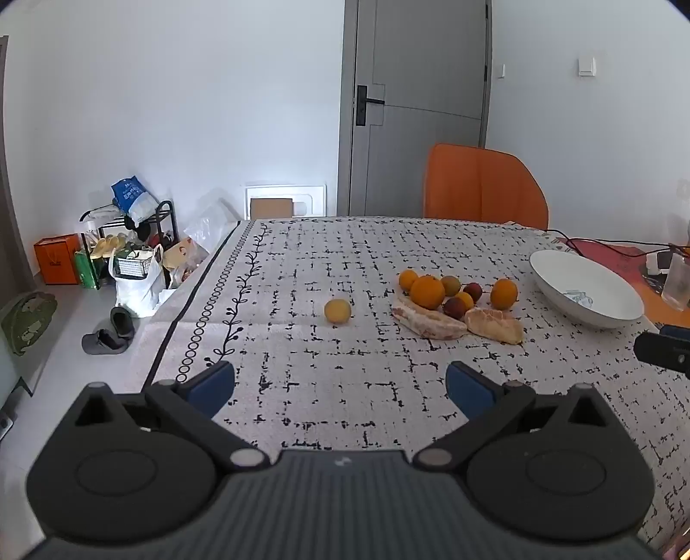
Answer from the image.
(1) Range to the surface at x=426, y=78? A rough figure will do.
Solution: 150cm
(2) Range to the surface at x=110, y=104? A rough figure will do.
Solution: 134cm
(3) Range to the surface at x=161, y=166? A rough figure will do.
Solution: 161cm
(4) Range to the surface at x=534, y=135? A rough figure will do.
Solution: 123cm
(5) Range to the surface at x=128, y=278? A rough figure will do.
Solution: 146cm
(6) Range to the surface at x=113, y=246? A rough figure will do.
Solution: 160cm
